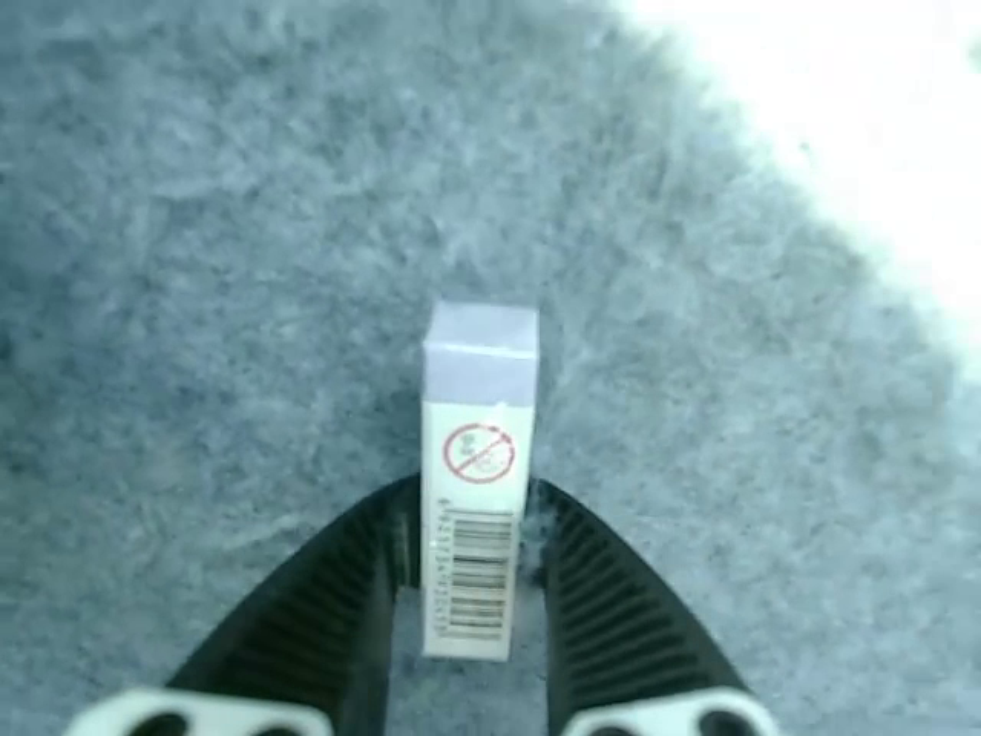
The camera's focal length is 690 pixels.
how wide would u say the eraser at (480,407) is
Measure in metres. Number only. 0.016
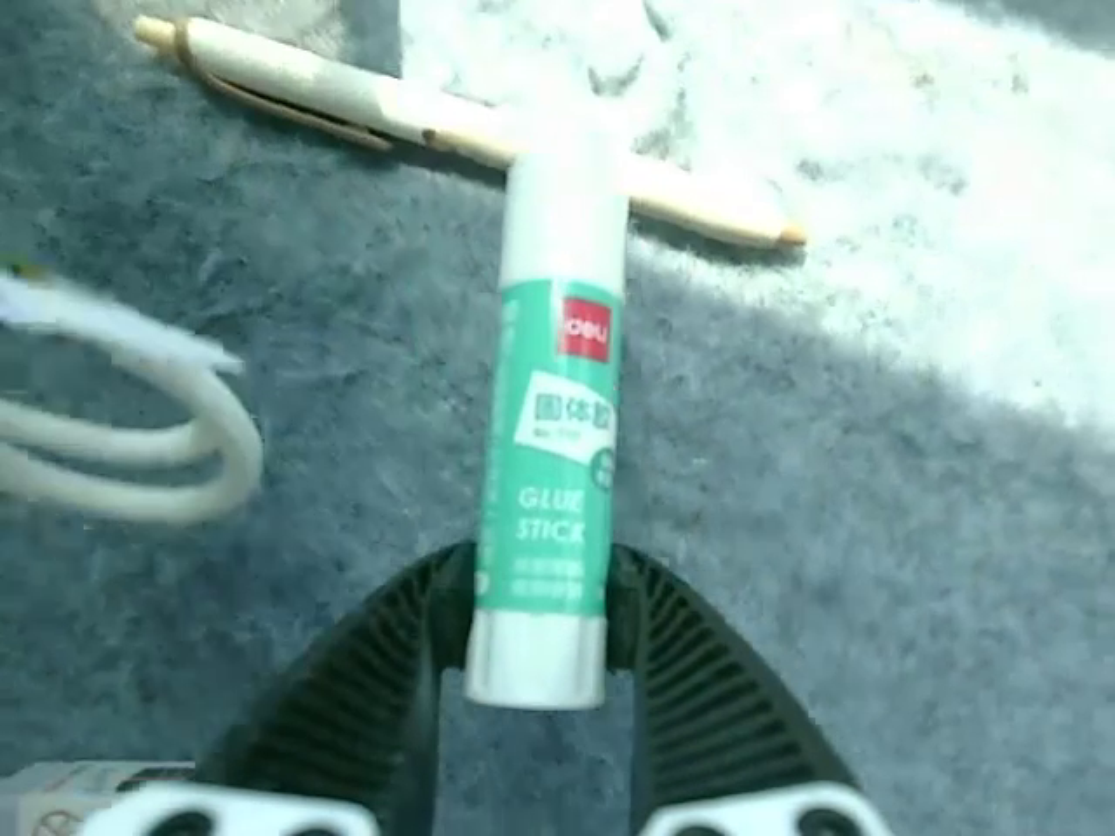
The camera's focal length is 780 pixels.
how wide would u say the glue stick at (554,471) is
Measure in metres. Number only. 0.020
